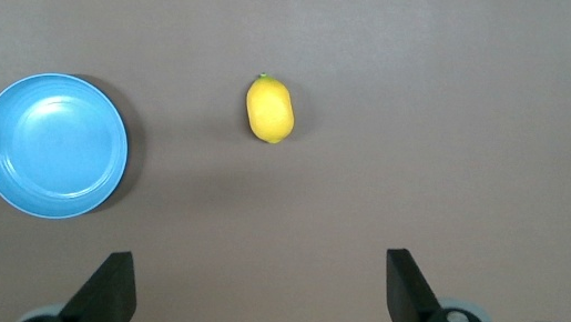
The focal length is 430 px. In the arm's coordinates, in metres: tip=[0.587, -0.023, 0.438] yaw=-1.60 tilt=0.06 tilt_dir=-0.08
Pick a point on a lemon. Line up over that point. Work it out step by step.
Lemon: at (271, 114)
Going straight down, the gripper lands at: (277, 130)
Offset right in the image ~ -0.008 m
Offset up in the image ~ 0.020 m
Image right, in the arm's axes = (cos(yaw), sin(yaw)) = (cos(-1.60), sin(-1.60)) = (-0.029, -1.000)
Image up, in the arm's axes = (-sin(yaw), cos(yaw)) = (1.000, -0.029)
Move = offset right * image right + offset up * image up = -0.008 * (-0.029, -1.000) + 0.020 * (1.000, -0.029) = (0.020, 0.007) m
New position = tip + move = (0.587, -0.023) + (0.020, 0.007) = (0.607, -0.016) m
Length of the move = sqrt(0.020**2 + 0.007**2) = 0.021 m
Lined up before the move (within 0.02 m)? 0.021 >= 0.02, so no
